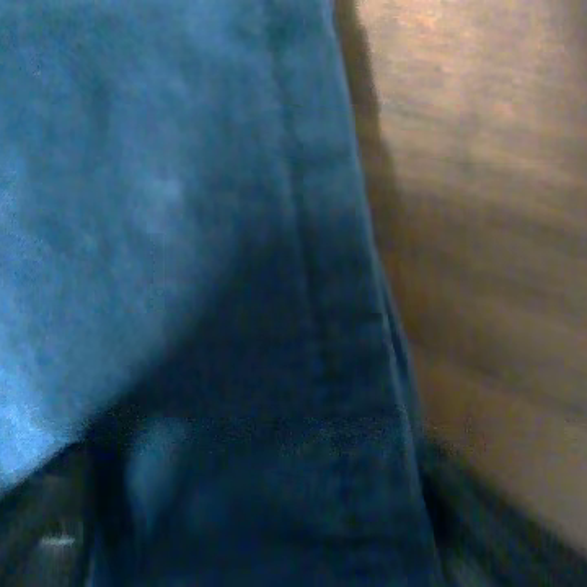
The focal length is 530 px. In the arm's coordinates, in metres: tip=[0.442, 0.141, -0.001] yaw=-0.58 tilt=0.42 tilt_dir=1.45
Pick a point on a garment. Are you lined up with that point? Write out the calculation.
Garment: pixel (52, 260)
Spot straight below the gripper: (245, 484)
Error right in the picture ≈ -0.039 m
Error up in the picture ≈ 0.041 m
Picture right, in the arm's axes = (cos(yaw), sin(yaw)) = (cos(-0.58), sin(-0.58)) = (0.836, -0.548)
Picture up, in the arm's axes = (-sin(yaw), cos(yaw)) = (0.548, 0.836)
Move = error right × picture right + error up × picture up = -0.039 × (0.836, -0.548) + 0.041 × (0.548, 0.836) = (-0.010, 0.056) m
New position = tip + move = (0.442, 0.141) + (-0.010, 0.056) = (0.432, 0.197) m
Distance to move = √((-0.010)² + 0.056²) = 0.057 m
Lined up (within 0.02 m)? 0.057 ≥ 0.02, so no
